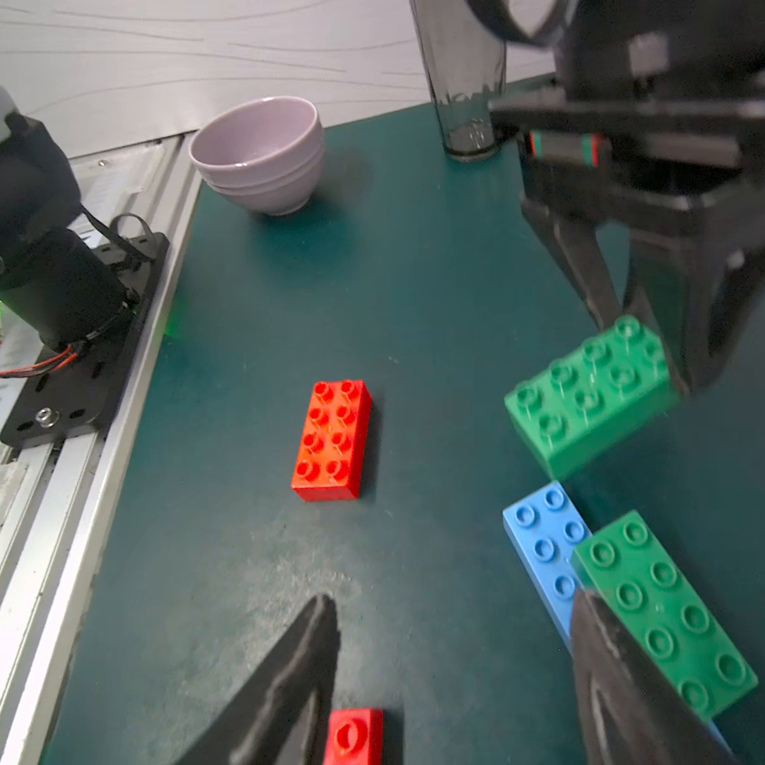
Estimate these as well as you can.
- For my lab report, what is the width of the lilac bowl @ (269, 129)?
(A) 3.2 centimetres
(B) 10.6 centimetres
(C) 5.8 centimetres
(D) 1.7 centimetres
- (B)
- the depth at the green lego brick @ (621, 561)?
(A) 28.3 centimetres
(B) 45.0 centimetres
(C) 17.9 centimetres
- (C)
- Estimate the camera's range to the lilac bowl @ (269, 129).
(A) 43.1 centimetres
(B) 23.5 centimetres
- (A)
